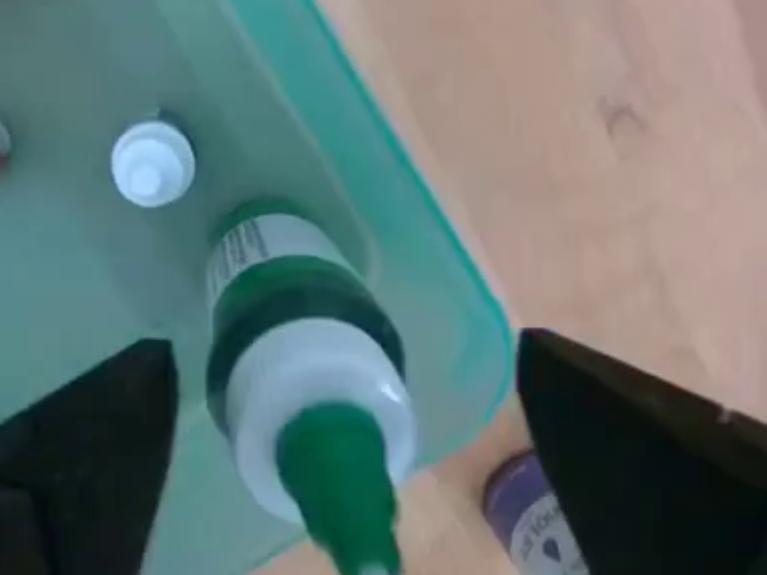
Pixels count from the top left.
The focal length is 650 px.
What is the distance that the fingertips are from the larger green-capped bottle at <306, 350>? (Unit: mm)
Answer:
20
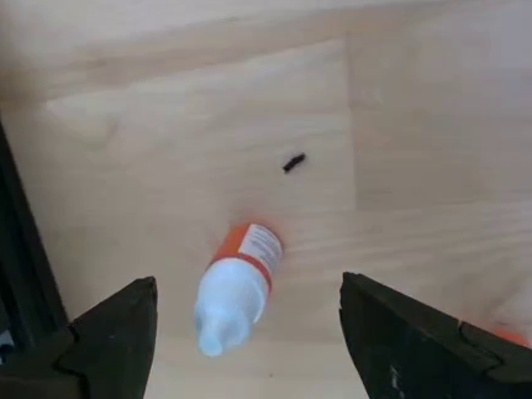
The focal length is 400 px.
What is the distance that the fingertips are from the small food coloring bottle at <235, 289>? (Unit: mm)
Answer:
3
